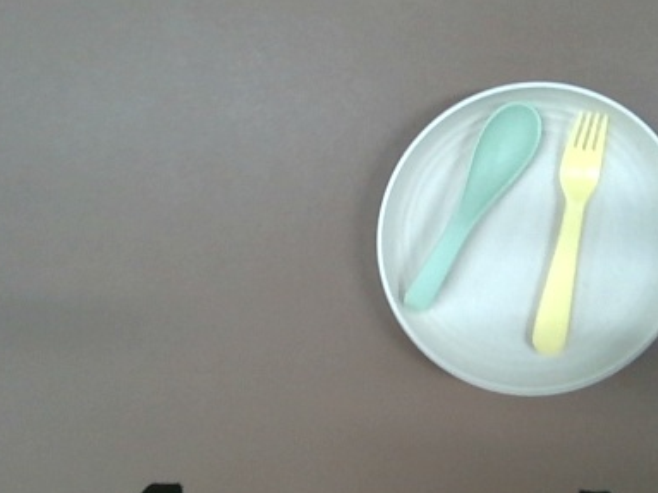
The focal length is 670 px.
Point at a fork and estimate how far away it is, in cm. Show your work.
Location: (579, 169)
Opposite edges: (549, 355), (589, 112)
Size in the image = sqrt((589 - 549)**2 + (355 - 112)**2) = 246 px
True size ~ 16.1 cm
Distance from the camera = focal length * true size / size in the image = 670 * 16.1 / 246 = 43.8 cm
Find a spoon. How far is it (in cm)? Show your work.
Location: (507, 143)
Opposite edges: (425, 307), (527, 105)
Size in the image = sqrt((527 - 425)**2 + (307 - 105)**2) = 226 px
True size ~ 14.4 cm
Distance from the camera = focal length * true size / size in the image = 670 * 14.4 / 226 = 42.7 cm
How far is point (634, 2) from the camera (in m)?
0.420
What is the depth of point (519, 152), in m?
0.419
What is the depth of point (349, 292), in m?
0.456
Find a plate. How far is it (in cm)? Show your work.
Location: (636, 234)
Opposite edges: (535, 83), (535, 394)
Size in the image = 394 - 83 = 311 px
True size ~ 20.1 cm
Distance from the camera = focal length * true size / size in the image = 670 * 20.1 / 311 = 43.3 cm
